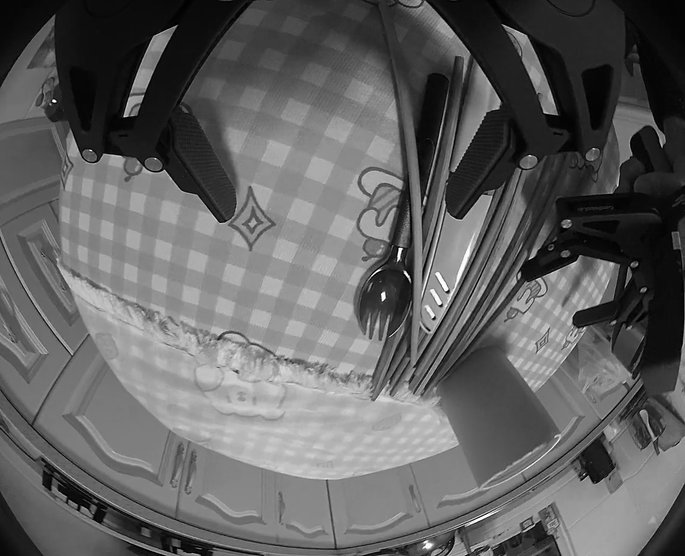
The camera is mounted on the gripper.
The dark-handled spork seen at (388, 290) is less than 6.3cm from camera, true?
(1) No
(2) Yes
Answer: (1)
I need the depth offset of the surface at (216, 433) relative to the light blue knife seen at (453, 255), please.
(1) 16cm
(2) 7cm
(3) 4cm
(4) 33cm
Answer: (2)
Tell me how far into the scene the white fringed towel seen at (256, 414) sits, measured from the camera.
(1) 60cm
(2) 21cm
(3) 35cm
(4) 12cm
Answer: (2)
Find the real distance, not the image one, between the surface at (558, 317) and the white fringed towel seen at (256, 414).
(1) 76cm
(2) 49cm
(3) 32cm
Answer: (3)
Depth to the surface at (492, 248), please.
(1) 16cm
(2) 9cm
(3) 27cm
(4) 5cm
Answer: (1)
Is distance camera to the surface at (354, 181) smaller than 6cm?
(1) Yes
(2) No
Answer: (2)
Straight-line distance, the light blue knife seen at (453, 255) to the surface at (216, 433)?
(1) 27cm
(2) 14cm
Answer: (1)
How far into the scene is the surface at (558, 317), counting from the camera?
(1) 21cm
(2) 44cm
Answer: (1)
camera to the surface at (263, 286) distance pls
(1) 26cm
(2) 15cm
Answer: (2)
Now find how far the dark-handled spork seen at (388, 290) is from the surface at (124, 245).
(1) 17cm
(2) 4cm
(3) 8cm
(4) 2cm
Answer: (1)
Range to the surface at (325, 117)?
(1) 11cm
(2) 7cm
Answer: (1)
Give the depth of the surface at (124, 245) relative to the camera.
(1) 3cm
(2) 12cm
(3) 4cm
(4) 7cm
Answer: (2)
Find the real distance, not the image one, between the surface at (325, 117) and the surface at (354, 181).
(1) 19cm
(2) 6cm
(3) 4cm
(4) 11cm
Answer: (3)
